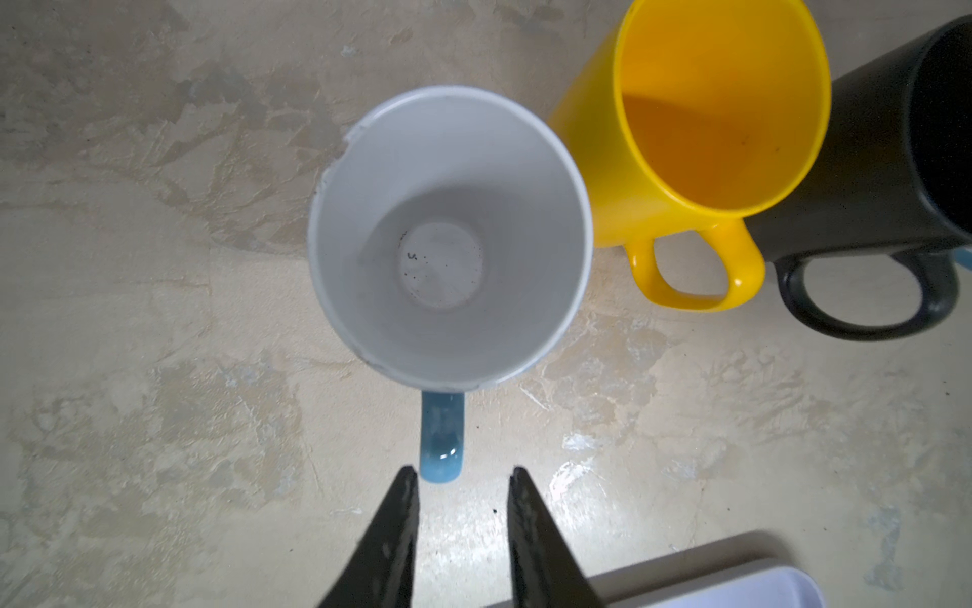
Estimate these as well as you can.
**Question:** How far is the blue handle at (443, 406) from me, looking through this camera?
[1] 175 millimeters [2] 112 millimeters [3] 71 millimeters
**Answer:** 2

**Question:** From the gripper's perspective, how far above or below its aim is the blue handle at (443, 406)?
**Answer:** 7 millimeters up

**Question:** side-to-side offset of the blue handle at (443, 406) from fingertips
**Answer:** 9 millimeters left

